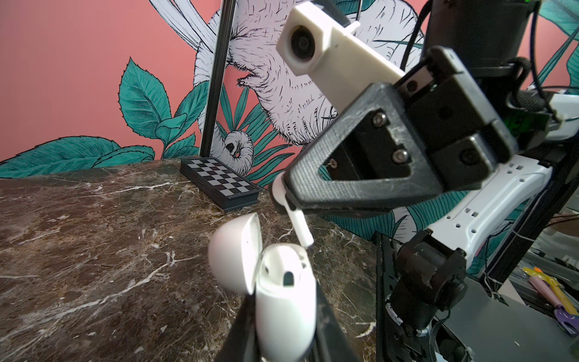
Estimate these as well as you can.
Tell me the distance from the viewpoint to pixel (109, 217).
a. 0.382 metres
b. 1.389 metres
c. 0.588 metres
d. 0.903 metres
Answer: a. 0.382 metres
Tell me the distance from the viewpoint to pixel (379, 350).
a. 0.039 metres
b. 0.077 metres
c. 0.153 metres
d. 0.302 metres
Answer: d. 0.302 metres
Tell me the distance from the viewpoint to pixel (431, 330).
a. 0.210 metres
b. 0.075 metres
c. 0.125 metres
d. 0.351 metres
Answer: d. 0.351 metres
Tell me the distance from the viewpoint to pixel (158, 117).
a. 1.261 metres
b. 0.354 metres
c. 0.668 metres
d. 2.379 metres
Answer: c. 0.668 metres
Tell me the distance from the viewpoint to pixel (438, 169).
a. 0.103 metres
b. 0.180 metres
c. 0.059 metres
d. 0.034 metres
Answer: a. 0.103 metres
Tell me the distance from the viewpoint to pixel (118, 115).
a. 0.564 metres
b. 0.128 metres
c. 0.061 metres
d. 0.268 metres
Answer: a. 0.564 metres
